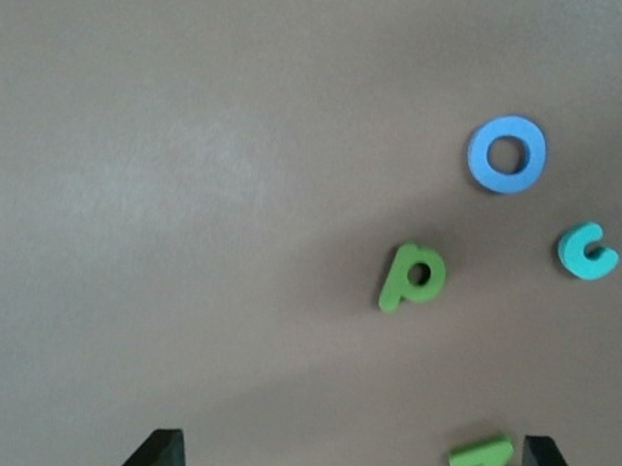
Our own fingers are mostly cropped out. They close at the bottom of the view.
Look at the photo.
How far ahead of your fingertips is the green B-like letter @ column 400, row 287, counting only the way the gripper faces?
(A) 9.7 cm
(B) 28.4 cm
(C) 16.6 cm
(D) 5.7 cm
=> (A)
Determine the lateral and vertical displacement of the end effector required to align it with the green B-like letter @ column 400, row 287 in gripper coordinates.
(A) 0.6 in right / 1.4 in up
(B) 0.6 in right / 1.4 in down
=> (A)
